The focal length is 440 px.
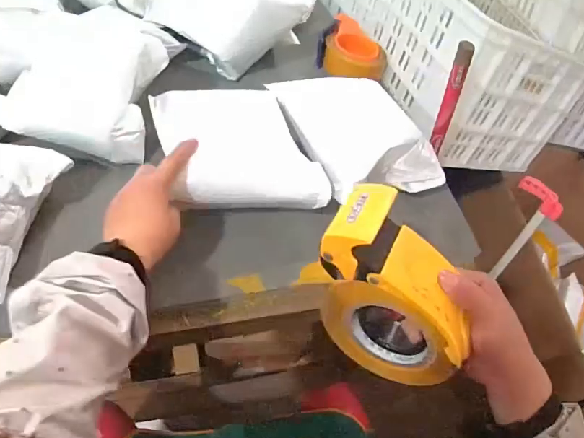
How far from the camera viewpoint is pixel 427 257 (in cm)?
34.0

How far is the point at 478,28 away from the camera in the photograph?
55.3 centimetres

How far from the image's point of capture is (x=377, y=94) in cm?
60.3

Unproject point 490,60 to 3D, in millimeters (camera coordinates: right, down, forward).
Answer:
(304, -243, 586)

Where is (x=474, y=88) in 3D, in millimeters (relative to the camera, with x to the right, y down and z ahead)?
(289, -209, 629)

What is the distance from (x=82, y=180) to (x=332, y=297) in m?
0.36

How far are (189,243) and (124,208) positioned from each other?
120 millimetres

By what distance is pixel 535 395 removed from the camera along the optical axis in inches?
12.94

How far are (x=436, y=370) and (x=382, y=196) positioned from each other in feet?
0.52

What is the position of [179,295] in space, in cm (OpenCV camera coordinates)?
(-12.5, 8.4, 47.7)

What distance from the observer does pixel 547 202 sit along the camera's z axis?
687mm

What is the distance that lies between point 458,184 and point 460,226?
0.37 metres

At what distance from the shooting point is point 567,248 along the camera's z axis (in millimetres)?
1158

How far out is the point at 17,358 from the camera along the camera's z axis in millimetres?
246

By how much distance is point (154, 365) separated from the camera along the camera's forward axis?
91.5 centimetres

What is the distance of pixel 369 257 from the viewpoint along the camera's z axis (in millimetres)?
325
